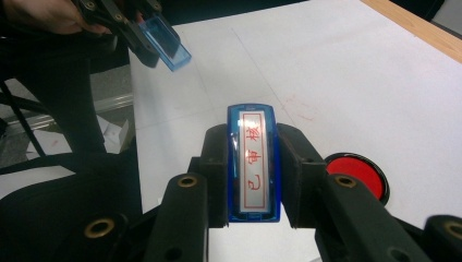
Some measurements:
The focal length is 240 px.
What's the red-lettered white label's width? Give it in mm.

approx. 10 millimetres

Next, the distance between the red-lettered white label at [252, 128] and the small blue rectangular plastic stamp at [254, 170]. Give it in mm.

approx. 17 millimetres

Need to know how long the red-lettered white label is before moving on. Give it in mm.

approx. 40 millimetres

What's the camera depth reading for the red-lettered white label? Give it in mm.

approx. 96 millimetres

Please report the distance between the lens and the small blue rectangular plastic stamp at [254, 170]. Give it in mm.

approx. 90 millimetres

